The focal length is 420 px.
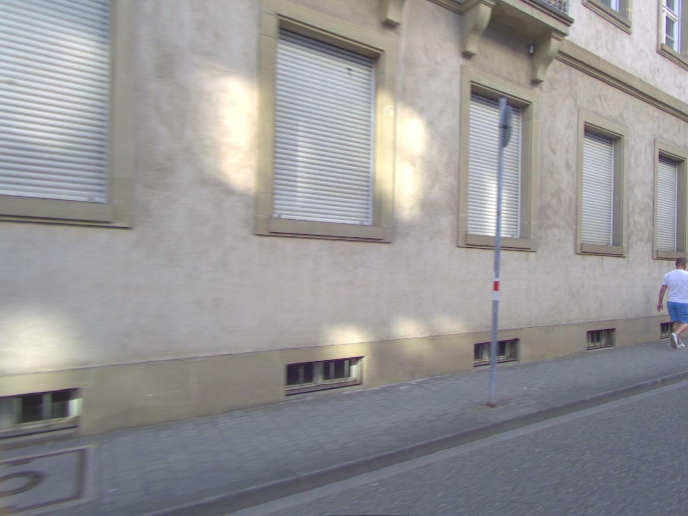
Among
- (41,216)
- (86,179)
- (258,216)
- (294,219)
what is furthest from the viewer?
(294,219)

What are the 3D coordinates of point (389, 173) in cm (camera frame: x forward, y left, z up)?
(513, -56, 99)

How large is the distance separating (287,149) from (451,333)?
10.3 ft

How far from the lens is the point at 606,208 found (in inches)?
314

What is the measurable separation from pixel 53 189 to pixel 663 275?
960cm

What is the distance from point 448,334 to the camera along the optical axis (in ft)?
18.5

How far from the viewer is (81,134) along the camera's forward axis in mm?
3821

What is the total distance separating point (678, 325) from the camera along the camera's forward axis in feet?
25.0

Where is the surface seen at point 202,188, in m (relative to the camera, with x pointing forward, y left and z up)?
(4.12, 1.34, 0.64)

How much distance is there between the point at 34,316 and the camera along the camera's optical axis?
3500 mm

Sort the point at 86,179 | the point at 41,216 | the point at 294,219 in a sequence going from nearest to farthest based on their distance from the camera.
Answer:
the point at 41,216
the point at 86,179
the point at 294,219

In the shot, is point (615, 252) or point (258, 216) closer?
point (258, 216)

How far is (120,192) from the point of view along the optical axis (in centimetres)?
377

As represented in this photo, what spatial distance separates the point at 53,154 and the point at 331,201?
2.63 meters

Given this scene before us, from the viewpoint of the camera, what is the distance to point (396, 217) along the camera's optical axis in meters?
5.23

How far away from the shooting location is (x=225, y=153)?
167 inches

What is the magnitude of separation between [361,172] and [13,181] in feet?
10.8

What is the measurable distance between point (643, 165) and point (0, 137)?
10.2 meters

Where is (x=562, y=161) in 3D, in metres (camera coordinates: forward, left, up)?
(6.94, -3.69, 1.56)

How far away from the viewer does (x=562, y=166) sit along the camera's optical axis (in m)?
6.95

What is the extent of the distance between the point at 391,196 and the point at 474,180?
1717 mm

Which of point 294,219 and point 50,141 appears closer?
point 50,141

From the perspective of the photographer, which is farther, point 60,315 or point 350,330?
point 350,330
